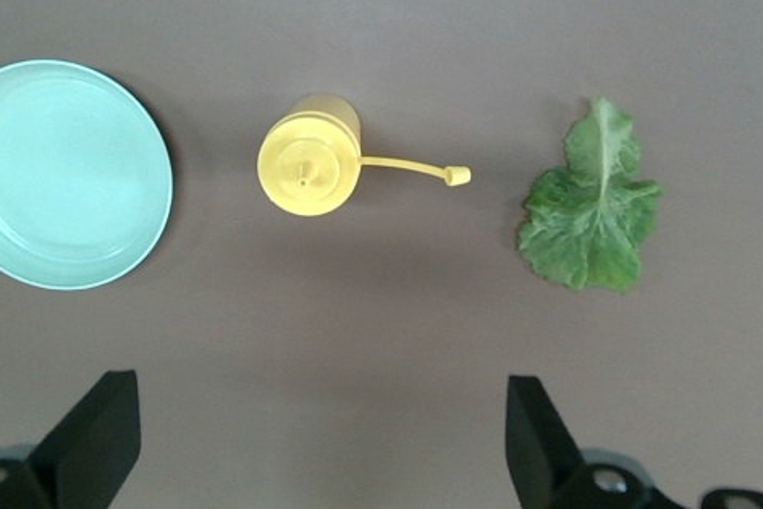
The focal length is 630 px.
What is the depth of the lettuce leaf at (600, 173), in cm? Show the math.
Actual size ≈ 15.9 cm
Endpoints: (567, 286), (619, 111)
Apparent size = √((619 - 567)² + (286 - 111)²) = 183 px
Depth = focal length × actual size / apparent size = 630 × 15.9 / 183 = 54.7 cm
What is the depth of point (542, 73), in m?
0.53
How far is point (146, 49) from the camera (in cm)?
52.8
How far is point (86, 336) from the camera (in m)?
0.58
